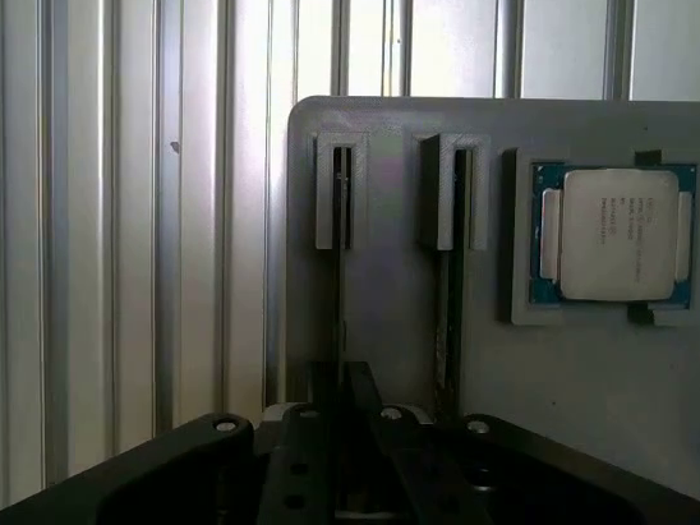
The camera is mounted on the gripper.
(1) Measure the width of the square silver-lidded processor chip from the image. Report lengths in centimetres. A rough figure will do. Spell it out.
Solution: four centimetres
(2) Please compute the straight-line distance between the square silver-lidded processor chip near (x=615, y=234) and the grey moulded parts fixture near (x=403, y=295). Report lengths in centimetres. A rough figure will do. Spell it out.
Solution: seven centimetres
(3) Give the depth of the grey moulded parts fixture relative to the camera. Report lengths in centimetres. A rough figure will do. Spell it out.
Solution: seventeen centimetres
(4) Depth to the square silver-lidded processor chip, please. Report lengths in centimetres. A rough figure will do. Spell it out.
Solution: sixteen centimetres
